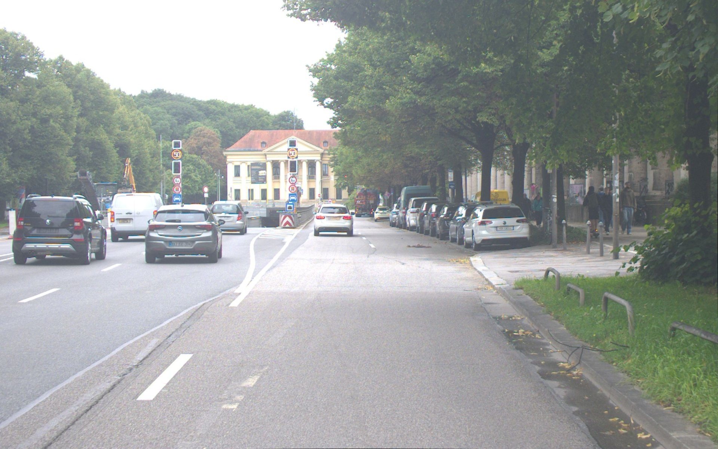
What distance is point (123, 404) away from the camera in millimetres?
9768

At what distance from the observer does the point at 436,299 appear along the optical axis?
2021 cm

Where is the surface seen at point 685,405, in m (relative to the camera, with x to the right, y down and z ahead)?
(2.26, 1.27, 8.82)

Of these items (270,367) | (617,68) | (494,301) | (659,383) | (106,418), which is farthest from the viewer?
(494,301)

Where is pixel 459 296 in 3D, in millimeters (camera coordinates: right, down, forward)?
(1682, 1245, 20892)

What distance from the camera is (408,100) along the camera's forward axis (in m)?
37.5

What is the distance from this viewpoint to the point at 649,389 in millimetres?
9876

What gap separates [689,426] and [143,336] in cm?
752

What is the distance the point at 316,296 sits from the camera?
2075 centimetres

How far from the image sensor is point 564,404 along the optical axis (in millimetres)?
9871

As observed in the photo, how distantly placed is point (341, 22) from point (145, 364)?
26.4 ft

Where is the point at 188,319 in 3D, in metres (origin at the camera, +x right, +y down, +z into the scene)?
(-2.21, 1.29, 16.83)

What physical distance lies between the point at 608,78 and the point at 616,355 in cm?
803

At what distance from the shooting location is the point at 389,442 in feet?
27.1

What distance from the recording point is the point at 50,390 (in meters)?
10.4

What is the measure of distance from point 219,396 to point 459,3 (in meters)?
8.94

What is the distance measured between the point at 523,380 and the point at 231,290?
11553 mm

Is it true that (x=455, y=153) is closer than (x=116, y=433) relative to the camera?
No

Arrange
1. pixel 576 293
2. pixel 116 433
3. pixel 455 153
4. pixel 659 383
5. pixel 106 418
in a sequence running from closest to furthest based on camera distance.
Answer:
pixel 116 433, pixel 106 418, pixel 659 383, pixel 576 293, pixel 455 153

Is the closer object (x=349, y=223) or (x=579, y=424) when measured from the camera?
(x=579, y=424)

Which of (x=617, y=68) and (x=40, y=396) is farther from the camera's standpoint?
(x=617, y=68)

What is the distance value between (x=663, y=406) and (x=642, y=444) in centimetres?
90

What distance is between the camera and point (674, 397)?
9.11m
